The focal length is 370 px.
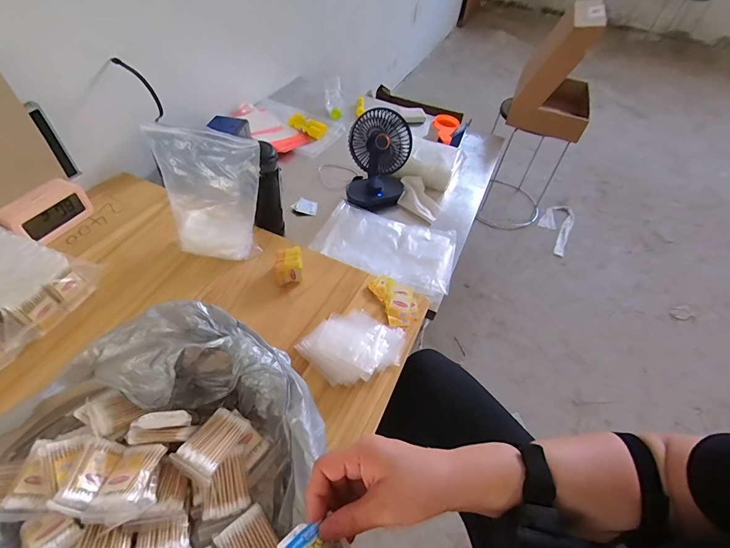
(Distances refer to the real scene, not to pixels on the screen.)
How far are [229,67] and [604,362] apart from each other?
1.688m

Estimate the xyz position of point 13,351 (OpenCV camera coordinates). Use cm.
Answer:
(-53.2, 11.7, 56.3)

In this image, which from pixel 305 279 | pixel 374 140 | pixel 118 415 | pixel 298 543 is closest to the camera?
pixel 298 543

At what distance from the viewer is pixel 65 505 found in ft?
1.363

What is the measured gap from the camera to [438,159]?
3.411ft

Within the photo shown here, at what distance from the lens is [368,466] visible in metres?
0.303

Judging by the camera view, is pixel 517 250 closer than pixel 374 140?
No

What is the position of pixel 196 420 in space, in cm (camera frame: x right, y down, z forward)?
(-24.2, 21.0, 53.5)

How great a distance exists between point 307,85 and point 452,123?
557 millimetres

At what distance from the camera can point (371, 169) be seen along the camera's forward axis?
971 mm

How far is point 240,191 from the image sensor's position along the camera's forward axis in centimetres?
64.6

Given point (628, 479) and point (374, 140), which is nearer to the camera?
point (628, 479)

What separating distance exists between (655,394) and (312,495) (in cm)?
136.4

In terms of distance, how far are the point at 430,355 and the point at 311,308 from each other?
0.234 m

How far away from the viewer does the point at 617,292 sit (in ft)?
4.927

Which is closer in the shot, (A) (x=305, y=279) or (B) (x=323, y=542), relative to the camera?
(B) (x=323, y=542)

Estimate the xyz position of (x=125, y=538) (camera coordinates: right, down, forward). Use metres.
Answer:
(-0.272, 0.301, 0.423)

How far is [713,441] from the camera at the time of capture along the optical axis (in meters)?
0.314

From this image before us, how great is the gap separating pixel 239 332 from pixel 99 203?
1.732ft

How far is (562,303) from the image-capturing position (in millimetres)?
1459

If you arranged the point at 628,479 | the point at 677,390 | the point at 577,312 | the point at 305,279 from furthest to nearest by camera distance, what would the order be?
the point at 577,312 → the point at 677,390 → the point at 305,279 → the point at 628,479

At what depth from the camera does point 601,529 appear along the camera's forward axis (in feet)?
1.068

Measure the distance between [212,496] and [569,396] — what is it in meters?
1.098
